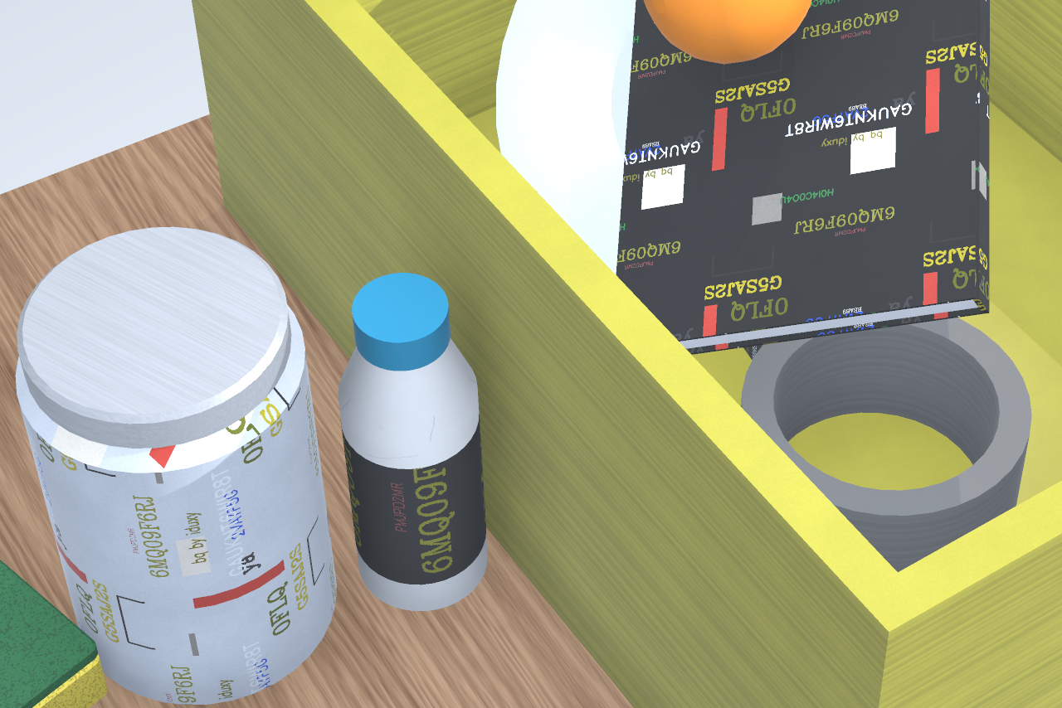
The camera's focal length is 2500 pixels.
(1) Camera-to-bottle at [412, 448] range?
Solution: Maybe 31.2 in.
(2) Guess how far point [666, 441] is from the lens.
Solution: Its depth is about 27.8 in.
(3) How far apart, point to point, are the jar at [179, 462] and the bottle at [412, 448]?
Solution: It's about 3.4 in.
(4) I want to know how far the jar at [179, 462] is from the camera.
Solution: Estimated at 29.0 in.
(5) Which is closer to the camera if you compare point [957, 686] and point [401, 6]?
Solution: Closer: point [957, 686]
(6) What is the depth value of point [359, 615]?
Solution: 33.6 in from the camera.
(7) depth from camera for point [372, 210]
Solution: 33.1 in or so.
